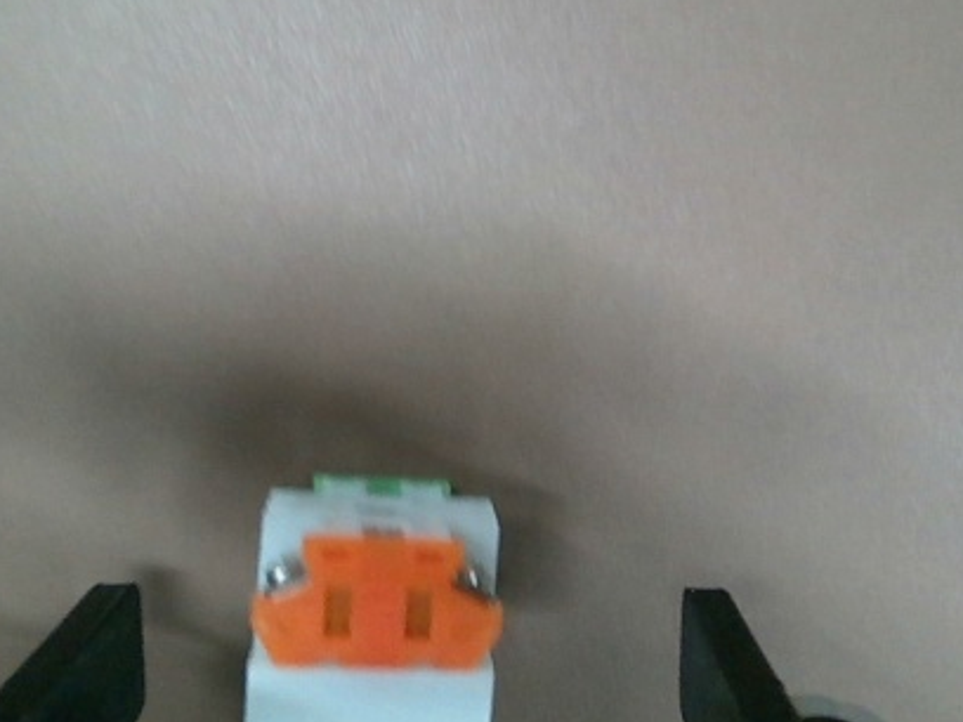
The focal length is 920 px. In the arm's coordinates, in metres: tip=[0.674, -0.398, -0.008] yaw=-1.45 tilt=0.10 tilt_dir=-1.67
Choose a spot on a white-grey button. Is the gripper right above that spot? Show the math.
White-grey button: at (371, 711)
Spot straight below the gripper: (414, 608)
Offset right in the image: about -0.007 m
Offset up in the image: about -0.003 m
Image right, in the arm's axes = (cos(yaw), sin(yaw)) = (cos(-1.45), sin(-1.45)) = (0.121, -0.993)
Image up, in the arm's axes = (-sin(yaw), cos(yaw)) = (0.993, 0.121)
Move = offset right * image right + offset up * image up = -0.007 * (0.121, -0.993) + (-0.003) * (0.993, 0.121) = (-0.004, 0.007) m
New position = tip + move = (0.674, -0.398) + (-0.004, 0.007) = (0.670, -0.391) m
Distance to move = sqrt((-0.004)^2 + 0.007^2) = 0.008 m
Lined up (within 0.02 m)? 0.008 < 0.02, so yes
